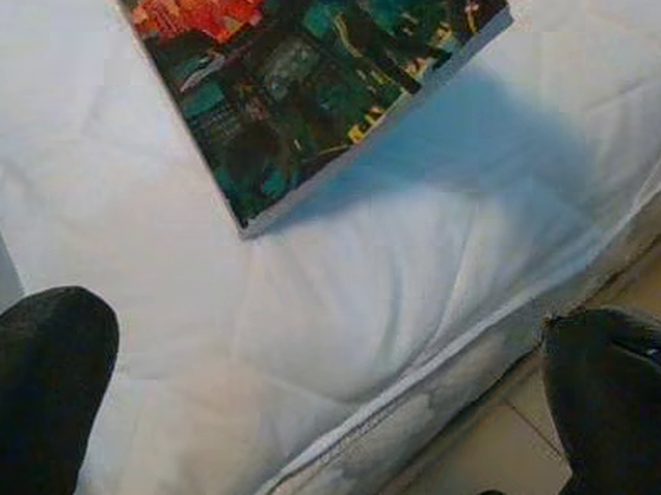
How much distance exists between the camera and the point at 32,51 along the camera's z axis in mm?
338

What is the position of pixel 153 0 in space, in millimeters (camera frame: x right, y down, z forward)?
(-92, -128, 350)

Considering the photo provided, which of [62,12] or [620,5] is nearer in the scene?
[62,12]

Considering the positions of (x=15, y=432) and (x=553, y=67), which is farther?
(x=553, y=67)

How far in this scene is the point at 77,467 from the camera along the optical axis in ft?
0.276

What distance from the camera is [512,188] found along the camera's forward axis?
1.183ft

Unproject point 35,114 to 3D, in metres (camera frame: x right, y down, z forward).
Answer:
(-0.141, -0.064, 0.317)

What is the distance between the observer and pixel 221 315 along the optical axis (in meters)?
0.282

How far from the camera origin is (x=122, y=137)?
316 mm

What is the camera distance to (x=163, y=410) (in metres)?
0.261

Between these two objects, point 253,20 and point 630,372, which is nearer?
point 630,372

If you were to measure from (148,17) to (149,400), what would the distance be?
0.667 ft

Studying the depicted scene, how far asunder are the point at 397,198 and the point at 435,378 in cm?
10.1

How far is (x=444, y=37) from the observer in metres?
0.263

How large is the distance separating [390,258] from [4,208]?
176mm

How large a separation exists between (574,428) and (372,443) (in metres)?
0.261

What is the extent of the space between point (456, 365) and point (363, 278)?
3.70 inches

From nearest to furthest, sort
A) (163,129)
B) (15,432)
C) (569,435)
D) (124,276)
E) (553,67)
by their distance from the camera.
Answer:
1. (15,432)
2. (569,435)
3. (124,276)
4. (163,129)
5. (553,67)

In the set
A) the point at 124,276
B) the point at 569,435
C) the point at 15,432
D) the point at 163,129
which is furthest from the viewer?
the point at 163,129

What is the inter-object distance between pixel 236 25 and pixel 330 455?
0.679ft

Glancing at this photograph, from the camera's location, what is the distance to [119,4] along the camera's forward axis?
1.188 feet

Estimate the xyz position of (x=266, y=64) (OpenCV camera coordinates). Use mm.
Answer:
(-29, -83, 311)

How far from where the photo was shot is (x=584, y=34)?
39.7cm
